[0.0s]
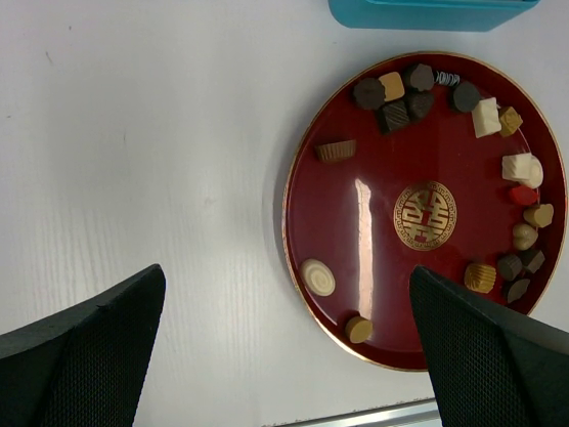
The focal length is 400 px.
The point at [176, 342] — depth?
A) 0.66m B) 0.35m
B) 0.35m
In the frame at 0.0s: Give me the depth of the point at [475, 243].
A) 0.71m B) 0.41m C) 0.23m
B) 0.41m
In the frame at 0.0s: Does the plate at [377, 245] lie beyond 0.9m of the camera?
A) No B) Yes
A) No
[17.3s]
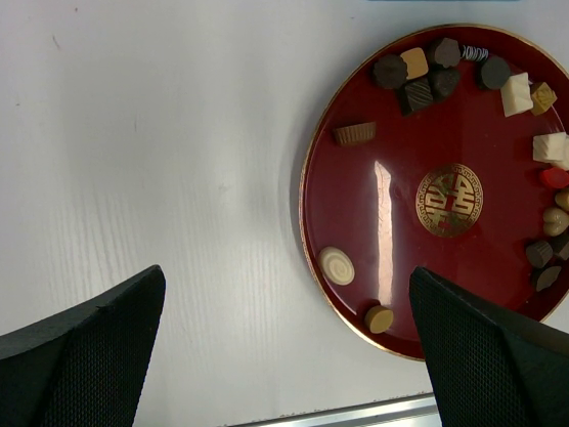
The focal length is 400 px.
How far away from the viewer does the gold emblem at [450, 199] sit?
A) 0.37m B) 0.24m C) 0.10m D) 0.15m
A) 0.37m
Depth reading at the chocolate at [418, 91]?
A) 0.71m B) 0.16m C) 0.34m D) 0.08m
C) 0.34m
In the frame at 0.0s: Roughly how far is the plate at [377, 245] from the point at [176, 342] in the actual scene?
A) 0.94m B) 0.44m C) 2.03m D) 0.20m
D) 0.20m
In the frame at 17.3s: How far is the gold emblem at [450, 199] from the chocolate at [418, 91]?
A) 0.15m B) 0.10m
B) 0.10m
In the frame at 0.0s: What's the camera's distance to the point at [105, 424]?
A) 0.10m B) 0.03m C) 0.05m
A) 0.10m
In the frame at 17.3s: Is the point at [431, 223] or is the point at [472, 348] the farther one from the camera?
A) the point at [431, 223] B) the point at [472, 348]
A) the point at [431, 223]
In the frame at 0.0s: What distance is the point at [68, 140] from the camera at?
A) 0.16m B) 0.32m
B) 0.32m
